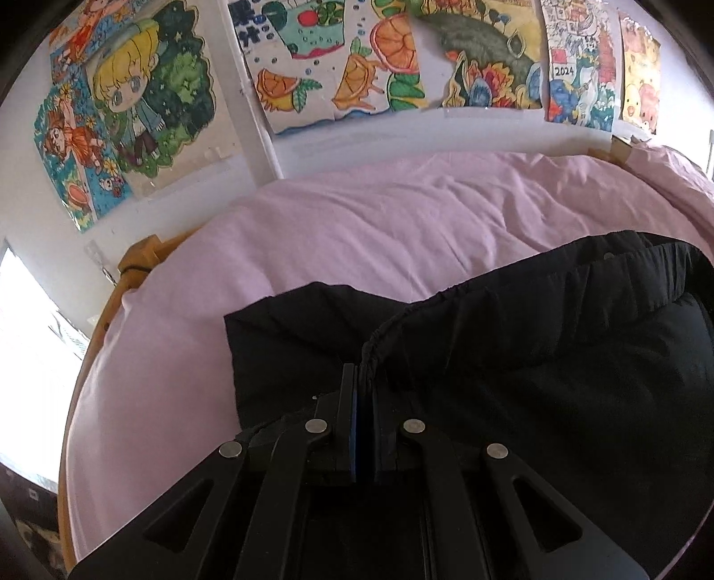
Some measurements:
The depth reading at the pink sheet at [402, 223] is 287 millimeters.
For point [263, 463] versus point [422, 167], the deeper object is point [422, 167].
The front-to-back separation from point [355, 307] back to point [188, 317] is 66 millimeters.
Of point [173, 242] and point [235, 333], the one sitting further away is point [173, 242].
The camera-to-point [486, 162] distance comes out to 368 millimeters.
